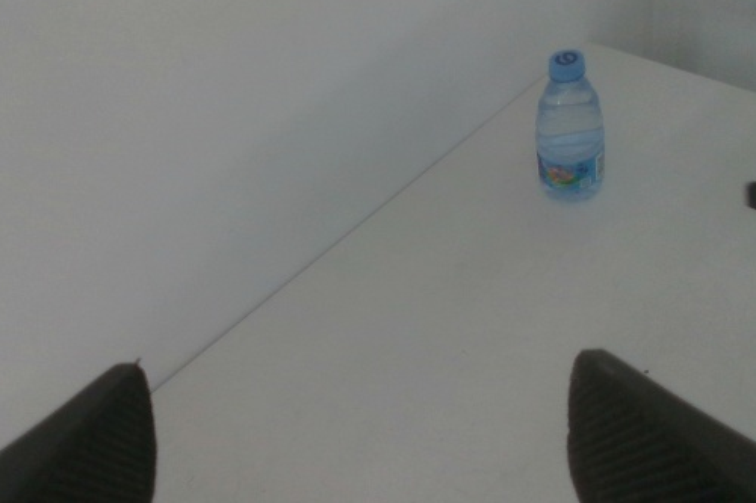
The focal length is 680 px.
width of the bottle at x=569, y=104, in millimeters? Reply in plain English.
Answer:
Side to side, the width of the bottle at x=569, y=104 is about 62 millimeters.
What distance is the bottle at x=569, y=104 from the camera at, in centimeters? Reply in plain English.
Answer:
From the viewpoint of this photo, the bottle at x=569, y=104 is 64.1 centimeters away.
